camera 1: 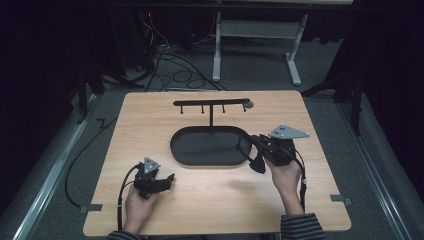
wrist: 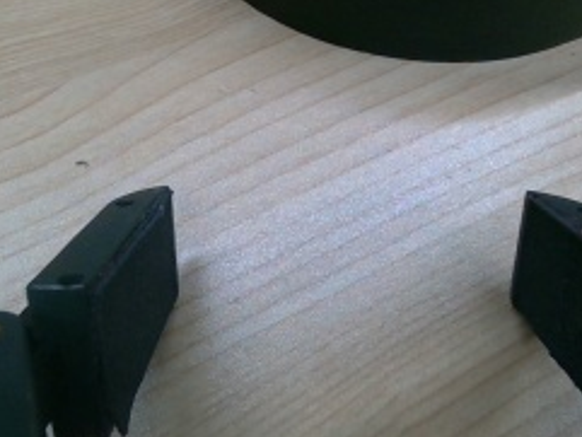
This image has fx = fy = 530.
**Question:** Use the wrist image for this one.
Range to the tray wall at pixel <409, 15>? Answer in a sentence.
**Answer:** The tray wall at pixel <409, 15> lies at roughly 127 millimetres from the camera.

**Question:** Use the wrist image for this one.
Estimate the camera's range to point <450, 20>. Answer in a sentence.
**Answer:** Point <450, 20> sits 127 millimetres from the camera.

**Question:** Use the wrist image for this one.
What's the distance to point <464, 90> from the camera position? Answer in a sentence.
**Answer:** The scene depth at point <464, 90> is 135 millimetres.

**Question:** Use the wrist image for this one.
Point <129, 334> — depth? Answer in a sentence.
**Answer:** The camera is separated from point <129, 334> by 73 millimetres.

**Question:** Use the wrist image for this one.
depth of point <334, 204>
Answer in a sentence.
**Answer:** Measured from the camera, point <334, 204> is 121 millimetres away.

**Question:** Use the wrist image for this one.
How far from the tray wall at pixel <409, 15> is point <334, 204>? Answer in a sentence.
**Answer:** The actual distance between point <334, 204> and the tray wall at pixel <409, 15> is close to 51 millimetres.

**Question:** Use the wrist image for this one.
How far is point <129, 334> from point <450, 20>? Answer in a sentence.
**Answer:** As the crow flies, point <129, 334> to point <450, 20> is 105 millimetres.

